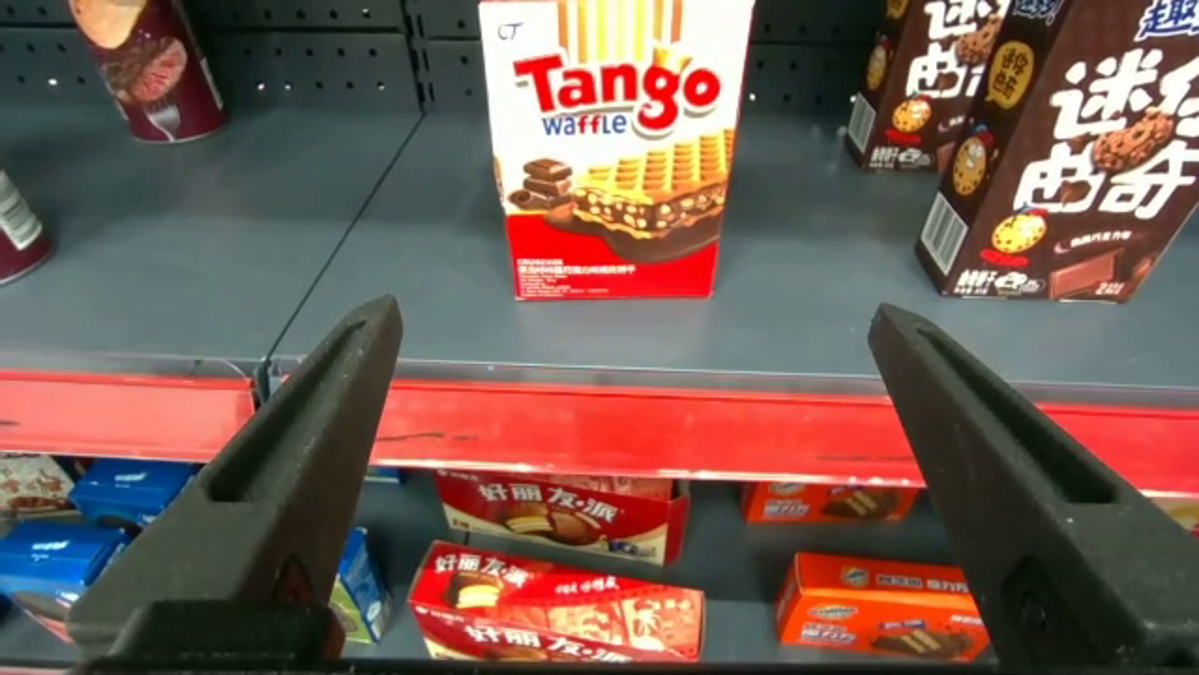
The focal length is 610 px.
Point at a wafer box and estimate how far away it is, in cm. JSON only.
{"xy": [615, 152], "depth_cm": 24.1}
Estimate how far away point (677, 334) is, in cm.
26.6
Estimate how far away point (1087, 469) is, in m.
0.078
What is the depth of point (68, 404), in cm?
26.4
